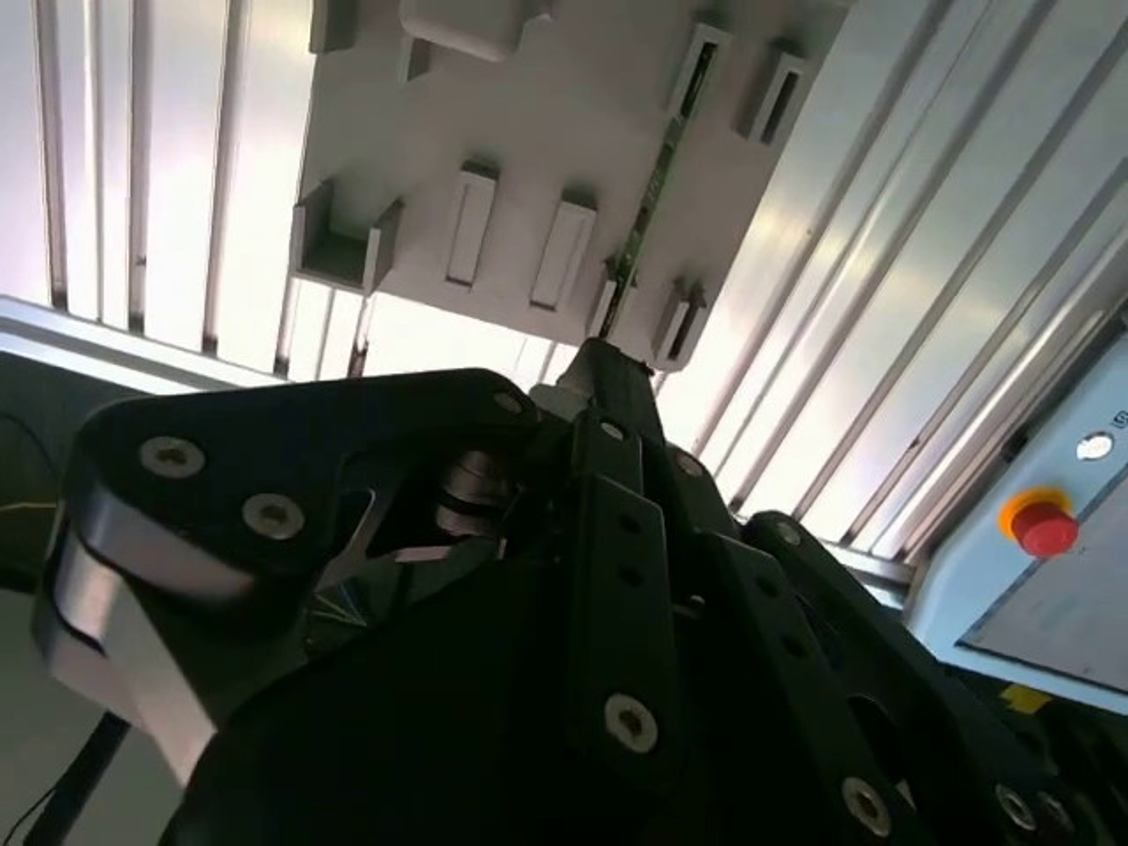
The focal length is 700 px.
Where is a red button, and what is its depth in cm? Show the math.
Pixel: (1044, 529)
Edges: (1023, 508), (1067, 551)
Span in the image = √((1067 - 1023)² + (551 - 508)²) = 62 px
Real span ≈ 3.1 cm
Depth = focal length × real span / span in the image = 700 × 3.1 / 62 = 35.0 cm
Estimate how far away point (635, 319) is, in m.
0.36
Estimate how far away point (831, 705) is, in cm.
7.8
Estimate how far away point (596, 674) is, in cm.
6.9
